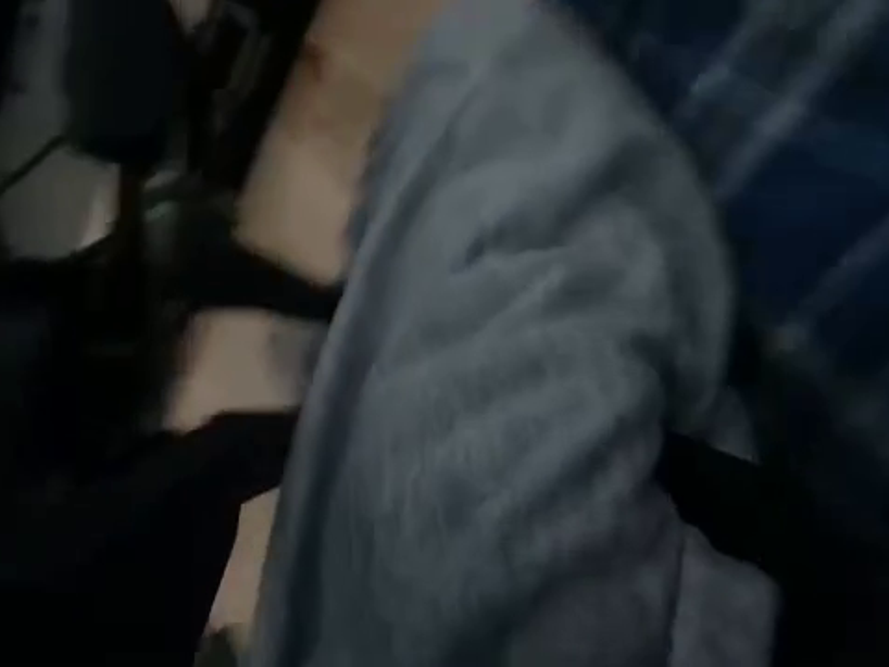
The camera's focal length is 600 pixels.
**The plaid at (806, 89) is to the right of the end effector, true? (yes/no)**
yes

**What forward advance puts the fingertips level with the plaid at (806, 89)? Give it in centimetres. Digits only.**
7

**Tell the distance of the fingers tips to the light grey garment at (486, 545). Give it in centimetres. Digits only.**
2

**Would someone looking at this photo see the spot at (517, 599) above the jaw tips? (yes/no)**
no

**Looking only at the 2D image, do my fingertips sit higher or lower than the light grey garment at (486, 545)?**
higher

